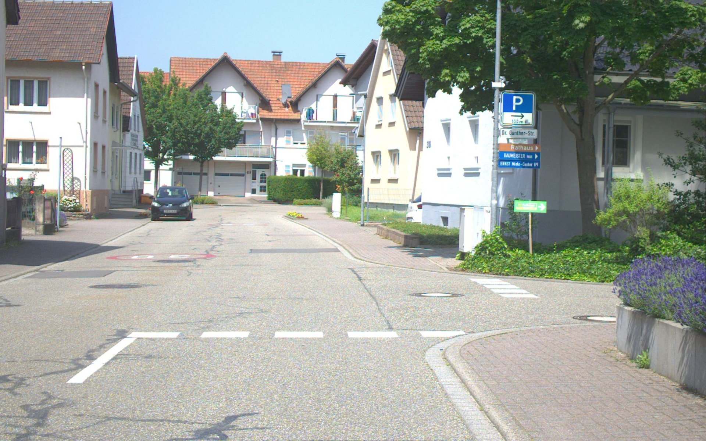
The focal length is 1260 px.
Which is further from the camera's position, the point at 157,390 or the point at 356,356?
the point at 356,356

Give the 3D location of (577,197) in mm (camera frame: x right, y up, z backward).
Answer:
(5528, 455, -30688)

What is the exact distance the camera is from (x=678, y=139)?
31.3 m

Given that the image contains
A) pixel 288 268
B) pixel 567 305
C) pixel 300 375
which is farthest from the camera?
pixel 288 268

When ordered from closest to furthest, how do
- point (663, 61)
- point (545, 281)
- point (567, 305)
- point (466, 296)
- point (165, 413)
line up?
point (165, 413) → point (567, 305) → point (466, 296) → point (545, 281) → point (663, 61)

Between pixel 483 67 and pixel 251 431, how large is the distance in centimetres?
1697

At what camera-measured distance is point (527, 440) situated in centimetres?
742

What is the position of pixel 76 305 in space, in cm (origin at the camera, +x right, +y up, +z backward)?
(-348, -113, -1597)

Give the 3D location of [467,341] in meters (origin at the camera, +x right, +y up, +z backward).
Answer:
(1.15, -1.23, -12.42)

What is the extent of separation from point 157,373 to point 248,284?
9.17 m

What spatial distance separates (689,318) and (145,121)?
68.5m

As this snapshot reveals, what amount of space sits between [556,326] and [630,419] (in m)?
5.89

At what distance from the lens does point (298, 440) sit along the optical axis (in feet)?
24.6

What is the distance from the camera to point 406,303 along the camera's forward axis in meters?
16.4

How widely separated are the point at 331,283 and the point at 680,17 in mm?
8041

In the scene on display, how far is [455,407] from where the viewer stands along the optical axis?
8672mm

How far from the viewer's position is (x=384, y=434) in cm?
780

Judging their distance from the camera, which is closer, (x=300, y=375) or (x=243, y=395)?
(x=243, y=395)

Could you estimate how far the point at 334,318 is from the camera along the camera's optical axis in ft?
47.6

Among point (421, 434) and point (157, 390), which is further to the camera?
point (157, 390)

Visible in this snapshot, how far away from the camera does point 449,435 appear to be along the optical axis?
7860mm

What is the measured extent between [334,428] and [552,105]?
19615 mm

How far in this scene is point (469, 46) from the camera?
23747mm
